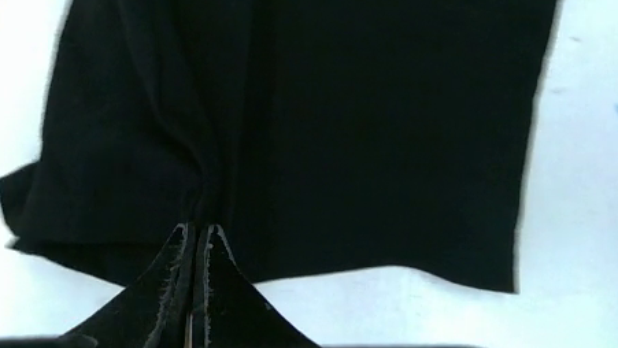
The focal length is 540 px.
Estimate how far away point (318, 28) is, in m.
0.24
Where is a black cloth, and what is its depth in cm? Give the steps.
Location: (300, 71)
Edges: (61, 30), (531, 103)
Size in pixels = √((531 - 61)² + (103 - 30)²) = 476 px
Real size ≈ 21.6 cm
Depth = focal length · real size / size in pixels = 540 · 21.6 / 476 = 24.5 cm
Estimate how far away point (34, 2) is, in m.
0.26
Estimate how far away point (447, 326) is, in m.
0.25
